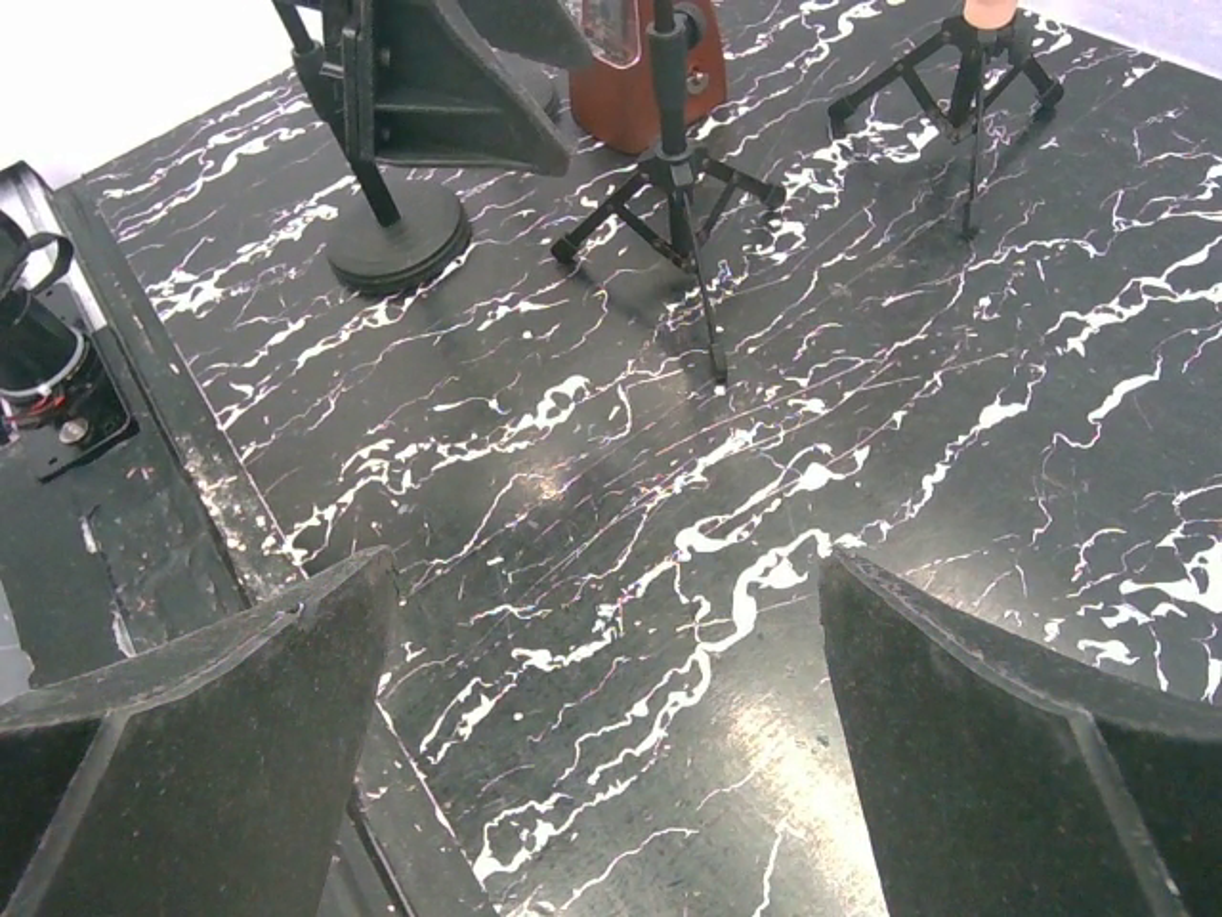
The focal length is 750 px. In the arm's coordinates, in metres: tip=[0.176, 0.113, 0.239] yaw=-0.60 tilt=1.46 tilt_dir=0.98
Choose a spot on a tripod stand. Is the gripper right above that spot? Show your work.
Tripod stand: at (673, 167)
Going straight down, the gripper lands at: (684, 790)
Gap right in the image ≈ 0.018 m
Gap up in the image ≈ 0.309 m
Image right, in the arm's axes = (cos(yaw), sin(yaw)) = (cos(-0.60), sin(-0.60)) = (0.825, -0.565)
Image up, in the arm's axes = (-sin(yaw), cos(yaw)) = (0.565, 0.825)
Move = gap right × image right + gap up × image up = 0.018 × (0.825, -0.565) + 0.309 × (0.565, 0.825) = (0.189, 0.245) m
New position = tip + move = (0.176, 0.113) + (0.189, 0.245) = (0.365, 0.358) m
Distance to move = √(0.189² + 0.245²) = 0.309 m
Lined up (within 0.02 m)? 0.309 ≥ 0.02, so no
